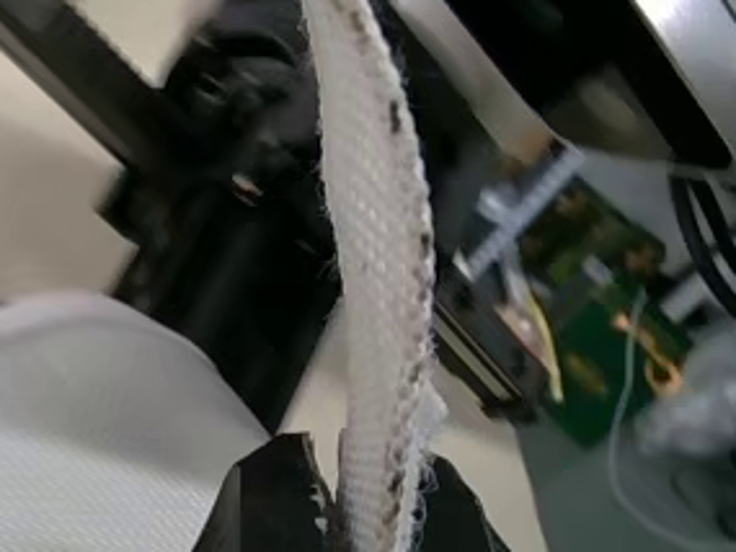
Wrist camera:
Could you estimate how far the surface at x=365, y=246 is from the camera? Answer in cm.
Roughly 7.1 cm from the viewpoint.

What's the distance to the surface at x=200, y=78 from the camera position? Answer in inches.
The surface at x=200, y=78 sits about 6.6 in away.

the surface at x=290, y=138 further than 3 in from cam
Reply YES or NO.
YES

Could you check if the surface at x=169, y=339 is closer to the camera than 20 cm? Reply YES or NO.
YES

